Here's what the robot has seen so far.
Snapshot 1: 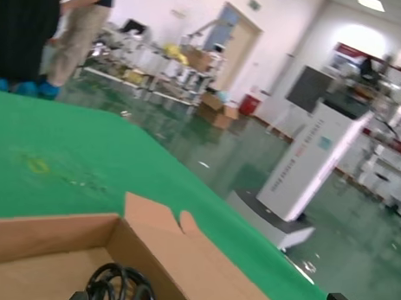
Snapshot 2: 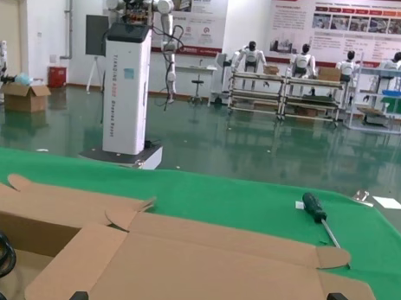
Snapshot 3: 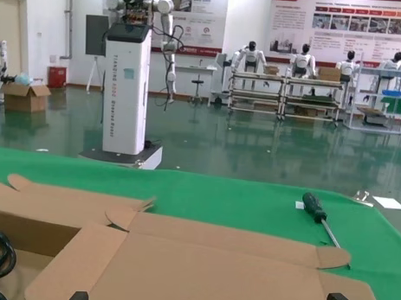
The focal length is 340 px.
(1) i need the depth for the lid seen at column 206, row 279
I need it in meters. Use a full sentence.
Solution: From the lens, the lid seen at column 206, row 279 is about 0.35 meters away.
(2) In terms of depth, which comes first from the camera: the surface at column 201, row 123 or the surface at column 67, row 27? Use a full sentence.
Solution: Of the surface at column 201, row 123 and the surface at column 67, row 27, the shallower in depth is the surface at column 201, row 123.
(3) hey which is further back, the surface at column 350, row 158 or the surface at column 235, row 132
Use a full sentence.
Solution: Measured from the camera, the farther of the surface at column 350, row 158 and the surface at column 235, row 132 is the surface at column 235, row 132.
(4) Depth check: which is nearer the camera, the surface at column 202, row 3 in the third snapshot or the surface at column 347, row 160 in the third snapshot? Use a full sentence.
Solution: Comparing how far the surface at column 202, row 3 in the third snapshot and the surface at column 347, row 160 in the third snapshot are from the camera, the nearer is the surface at column 347, row 160 in the third snapshot.
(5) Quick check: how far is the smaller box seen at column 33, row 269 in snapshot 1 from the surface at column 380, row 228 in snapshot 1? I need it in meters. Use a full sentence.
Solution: The distance separating the smaller box seen at column 33, row 269 in snapshot 1 and the surface at column 380, row 228 in snapshot 1 is roughly 5.35 meters.
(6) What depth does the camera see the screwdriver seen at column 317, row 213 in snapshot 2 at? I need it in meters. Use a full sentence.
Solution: From where the picture was taken, the screwdriver seen at column 317, row 213 in snapshot 2 is about 0.63 meters away.
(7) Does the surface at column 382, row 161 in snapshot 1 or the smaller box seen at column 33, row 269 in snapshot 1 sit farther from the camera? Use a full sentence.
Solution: From the camera's viewpoint, the farther of the surface at column 382, row 161 in snapshot 1 and the smaller box seen at column 33, row 269 in snapshot 1 is the surface at column 382, row 161 in snapshot 1.
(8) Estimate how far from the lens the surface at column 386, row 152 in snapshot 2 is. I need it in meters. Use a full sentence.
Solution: The surface at column 386, row 152 in snapshot 2 appears at a camera distance of 4.58 meters.
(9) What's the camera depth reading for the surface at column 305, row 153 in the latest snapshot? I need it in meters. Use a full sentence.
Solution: The depth of the surface at column 305, row 153 in the latest snapshot is 4.23 meters.
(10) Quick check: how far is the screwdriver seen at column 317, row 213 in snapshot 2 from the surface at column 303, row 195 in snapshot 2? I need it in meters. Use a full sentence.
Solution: Measured in 3D, the distance from the screwdriver seen at column 317, row 213 in snapshot 2 to the surface at column 303, row 195 in snapshot 2 is 0.08 meters.
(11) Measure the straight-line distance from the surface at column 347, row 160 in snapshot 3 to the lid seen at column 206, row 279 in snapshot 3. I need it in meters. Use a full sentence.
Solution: The lid seen at column 206, row 279 in snapshot 3 lies at a distance from the surface at column 347, row 160 in snapshot 3 of about 4.12 meters.
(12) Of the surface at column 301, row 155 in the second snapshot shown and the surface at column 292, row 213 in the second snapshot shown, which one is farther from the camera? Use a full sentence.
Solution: Looking at the surface at column 292, row 213 in the second snapshot shown and the surface at column 301, row 155 in the second snapshot shown, the one further back is the surface at column 301, row 155 in the second snapshot shown.
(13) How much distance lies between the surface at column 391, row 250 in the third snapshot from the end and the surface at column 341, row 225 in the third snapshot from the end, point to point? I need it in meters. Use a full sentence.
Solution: The segment joining the surface at column 391, row 250 in the third snapshot from the end and the surface at column 341, row 225 in the third snapshot from the end has a length of 0.69 meters.
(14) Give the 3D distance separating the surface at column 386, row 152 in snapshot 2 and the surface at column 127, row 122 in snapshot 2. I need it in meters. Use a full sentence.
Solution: The actual distance between the surface at column 386, row 152 in snapshot 2 and the surface at column 127, row 122 in snapshot 2 is close to 3.64 meters.
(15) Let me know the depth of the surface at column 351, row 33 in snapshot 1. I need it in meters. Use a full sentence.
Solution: Looking through the camera, the surface at column 351, row 33 in snapshot 1 is about 6.81 meters away.
